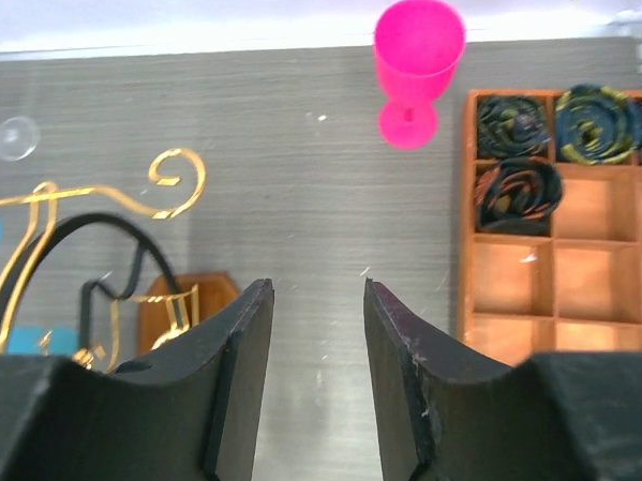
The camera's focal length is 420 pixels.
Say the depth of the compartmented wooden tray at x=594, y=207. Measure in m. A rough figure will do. 0.48 m.
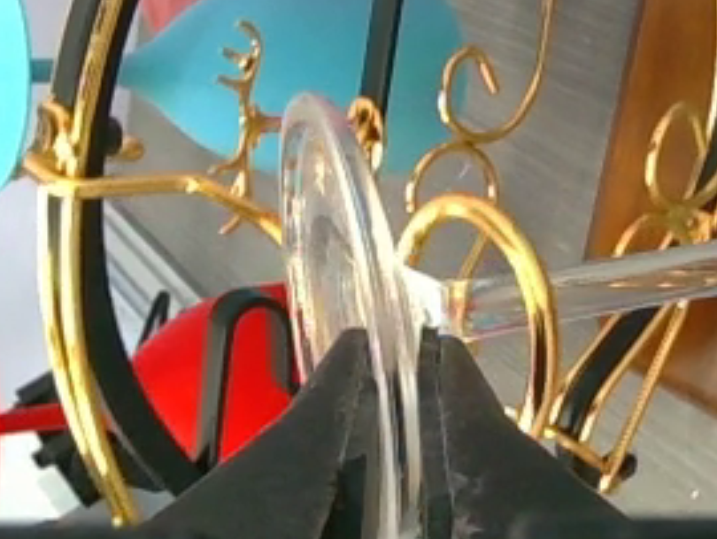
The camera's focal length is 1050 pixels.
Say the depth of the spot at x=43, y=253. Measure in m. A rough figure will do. 0.24 m.
